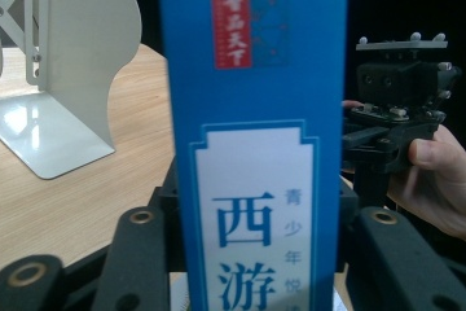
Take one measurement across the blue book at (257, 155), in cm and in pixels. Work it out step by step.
True size ≈ 3.3 cm
Endpoints: (176, 155), (339, 155)
Size in the image = 339 − 176 = 163 px
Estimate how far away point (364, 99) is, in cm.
23.2
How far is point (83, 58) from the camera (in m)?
0.303
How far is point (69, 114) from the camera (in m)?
0.343
